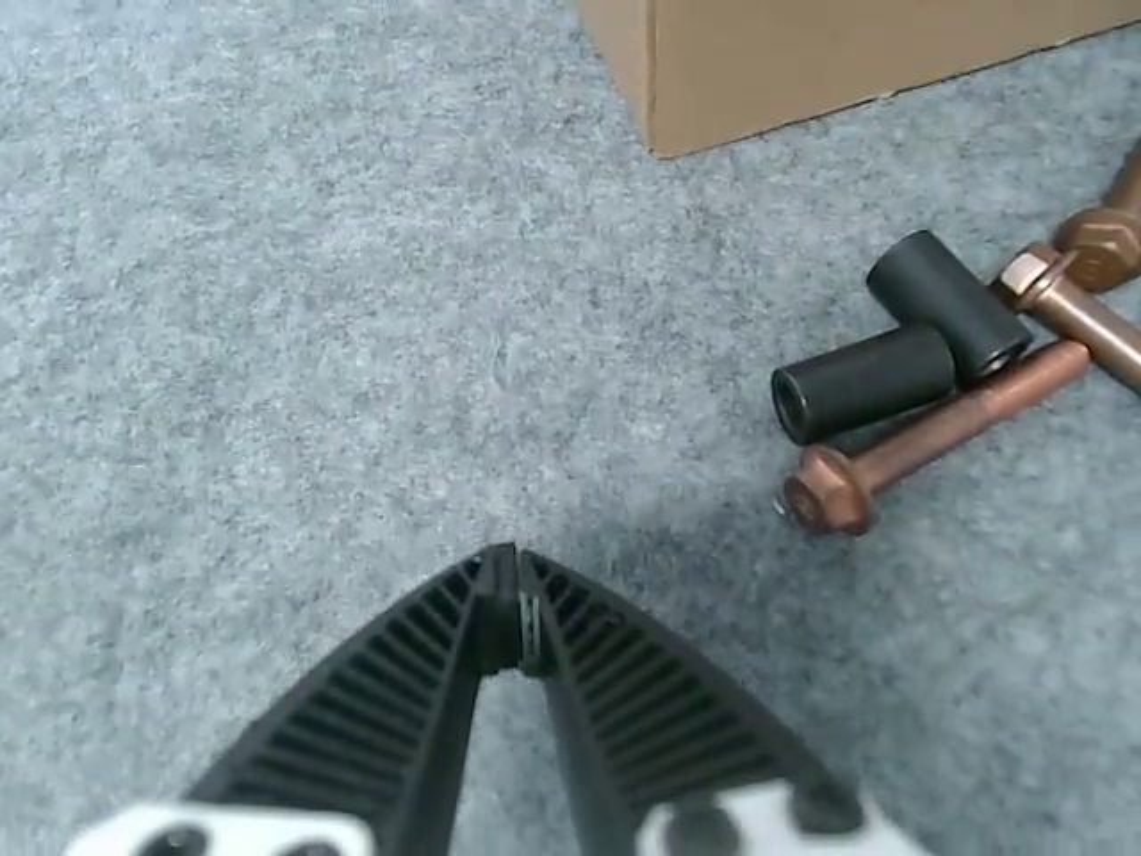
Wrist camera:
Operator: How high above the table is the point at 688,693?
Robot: 6.8 centimeters
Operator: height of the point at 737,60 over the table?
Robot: 2.6 centimeters
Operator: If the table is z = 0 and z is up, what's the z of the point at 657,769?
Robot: 7.4 centimeters
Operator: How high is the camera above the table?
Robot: 17.0 centimeters
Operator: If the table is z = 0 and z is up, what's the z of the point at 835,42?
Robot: 2.4 centimeters
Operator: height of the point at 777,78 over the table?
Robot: 1.7 centimeters
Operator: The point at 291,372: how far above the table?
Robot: 0.0 centimeters
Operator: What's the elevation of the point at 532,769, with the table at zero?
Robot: 0.0 centimeters
